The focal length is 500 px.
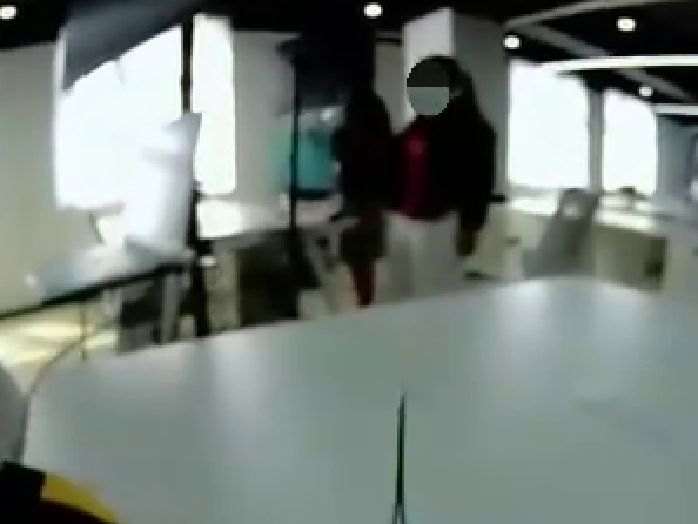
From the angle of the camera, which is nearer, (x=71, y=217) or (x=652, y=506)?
(x=652, y=506)

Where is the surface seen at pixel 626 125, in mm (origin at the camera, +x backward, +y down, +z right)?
(-4867, -1650, 3044)

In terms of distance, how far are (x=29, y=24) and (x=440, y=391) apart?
4.30m

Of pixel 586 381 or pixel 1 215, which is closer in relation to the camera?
pixel 586 381

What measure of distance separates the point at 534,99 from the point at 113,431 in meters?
4.92

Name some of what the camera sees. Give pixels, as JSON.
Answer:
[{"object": "tweezers", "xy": [398, 501]}]

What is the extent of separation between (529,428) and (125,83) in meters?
4.00

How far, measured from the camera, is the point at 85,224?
3.58 meters

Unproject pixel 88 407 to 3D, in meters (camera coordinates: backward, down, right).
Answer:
(-0.512, 0.158, -0.310)

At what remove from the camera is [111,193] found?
3621 millimetres

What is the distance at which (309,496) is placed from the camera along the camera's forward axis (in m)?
0.36

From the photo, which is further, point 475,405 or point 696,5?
point 696,5

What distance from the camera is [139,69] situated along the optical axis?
3555 mm

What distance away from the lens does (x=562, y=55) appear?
14.912 feet

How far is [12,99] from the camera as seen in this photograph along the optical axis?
10.480 feet

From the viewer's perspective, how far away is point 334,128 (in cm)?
200.6

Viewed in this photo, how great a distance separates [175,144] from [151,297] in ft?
4.90

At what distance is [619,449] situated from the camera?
0.40 meters
